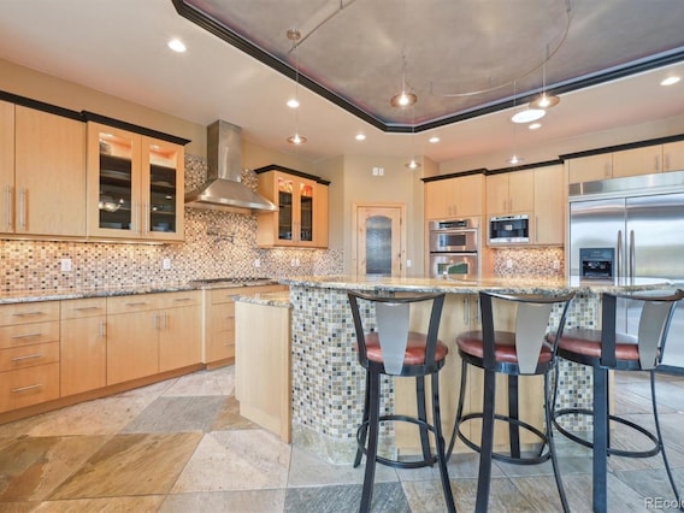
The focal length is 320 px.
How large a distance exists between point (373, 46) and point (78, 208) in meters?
2.91

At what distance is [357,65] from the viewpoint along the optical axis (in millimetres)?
2984

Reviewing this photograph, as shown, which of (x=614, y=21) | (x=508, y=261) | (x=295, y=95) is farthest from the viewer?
(x=508, y=261)

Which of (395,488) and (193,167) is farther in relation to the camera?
(193,167)

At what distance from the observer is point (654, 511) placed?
1564 millimetres

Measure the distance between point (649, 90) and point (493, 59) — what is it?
65.9 inches

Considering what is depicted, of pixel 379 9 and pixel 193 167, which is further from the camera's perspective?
pixel 193 167

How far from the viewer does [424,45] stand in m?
2.70

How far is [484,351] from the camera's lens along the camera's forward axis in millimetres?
1467

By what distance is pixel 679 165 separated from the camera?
133 inches

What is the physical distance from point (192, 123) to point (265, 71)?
5.13 ft

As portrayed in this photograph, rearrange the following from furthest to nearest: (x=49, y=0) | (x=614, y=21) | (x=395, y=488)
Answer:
(x=614, y=21)
(x=49, y=0)
(x=395, y=488)

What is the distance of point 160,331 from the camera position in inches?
122

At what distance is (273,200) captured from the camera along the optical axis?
4.39 m

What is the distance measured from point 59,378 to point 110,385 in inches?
15.0

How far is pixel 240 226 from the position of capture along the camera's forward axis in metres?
4.37

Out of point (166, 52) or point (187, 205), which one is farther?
point (187, 205)

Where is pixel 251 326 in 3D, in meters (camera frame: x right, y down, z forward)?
(-0.65, 0.50, 2.29)

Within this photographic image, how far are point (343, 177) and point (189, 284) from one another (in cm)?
275

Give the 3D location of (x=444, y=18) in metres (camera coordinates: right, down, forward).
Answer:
(0.76, -1.76, 2.39)

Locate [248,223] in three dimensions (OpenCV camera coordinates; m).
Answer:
(-1.30, -0.46, 4.46)

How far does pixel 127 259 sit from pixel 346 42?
299 cm

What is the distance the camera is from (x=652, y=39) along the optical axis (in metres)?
2.62
